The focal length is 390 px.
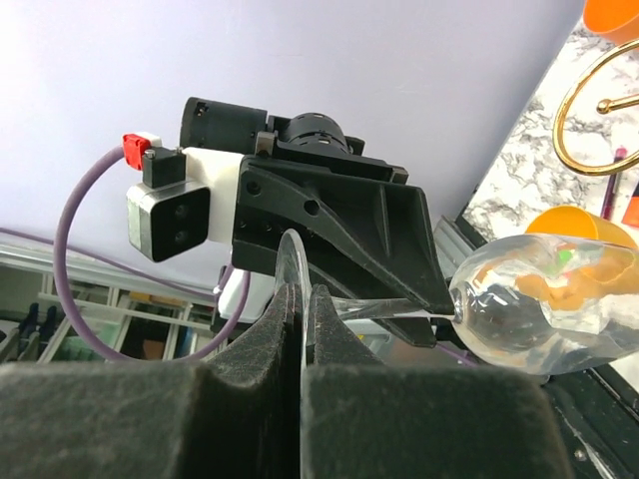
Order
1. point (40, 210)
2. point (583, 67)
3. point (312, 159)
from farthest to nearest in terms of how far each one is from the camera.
1. point (40, 210)
2. point (583, 67)
3. point (312, 159)

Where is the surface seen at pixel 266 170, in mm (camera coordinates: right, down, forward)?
(-28, -36, 197)

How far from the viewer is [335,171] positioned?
0.722 feet

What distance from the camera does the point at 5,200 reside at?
0.667m

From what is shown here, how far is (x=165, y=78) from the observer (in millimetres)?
609

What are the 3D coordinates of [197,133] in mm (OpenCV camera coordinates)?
(-86, -75, 267)

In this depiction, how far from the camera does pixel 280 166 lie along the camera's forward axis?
0.649ft

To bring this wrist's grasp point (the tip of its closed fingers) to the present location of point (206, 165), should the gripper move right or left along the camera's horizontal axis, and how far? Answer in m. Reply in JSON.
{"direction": "left", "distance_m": 0.060}

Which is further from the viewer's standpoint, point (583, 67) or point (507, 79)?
point (507, 79)

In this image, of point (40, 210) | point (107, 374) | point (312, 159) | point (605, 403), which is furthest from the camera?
point (40, 210)

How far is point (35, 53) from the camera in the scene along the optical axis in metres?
0.570

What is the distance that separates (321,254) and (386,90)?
0.540 m

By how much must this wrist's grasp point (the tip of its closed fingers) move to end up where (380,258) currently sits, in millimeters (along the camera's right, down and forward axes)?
(32, -12, 29)

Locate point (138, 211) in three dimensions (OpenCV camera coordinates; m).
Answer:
(-0.096, -0.016, 0.202)

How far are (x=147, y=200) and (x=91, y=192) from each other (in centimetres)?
56.3

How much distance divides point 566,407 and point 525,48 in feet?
1.874

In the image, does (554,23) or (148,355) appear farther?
(148,355)

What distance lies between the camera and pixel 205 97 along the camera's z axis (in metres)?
0.630

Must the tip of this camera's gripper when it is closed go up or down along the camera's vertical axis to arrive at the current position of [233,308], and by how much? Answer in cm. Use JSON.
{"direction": "down", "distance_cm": 6.2}

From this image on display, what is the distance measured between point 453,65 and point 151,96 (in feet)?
1.651

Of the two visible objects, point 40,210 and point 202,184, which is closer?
point 202,184

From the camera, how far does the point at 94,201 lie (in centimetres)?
67.5

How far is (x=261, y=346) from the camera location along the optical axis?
8.6 centimetres

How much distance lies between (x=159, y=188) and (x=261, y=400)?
183 millimetres

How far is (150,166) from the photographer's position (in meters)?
0.199

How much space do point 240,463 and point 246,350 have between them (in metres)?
0.034

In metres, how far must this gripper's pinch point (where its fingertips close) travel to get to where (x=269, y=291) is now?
0.327
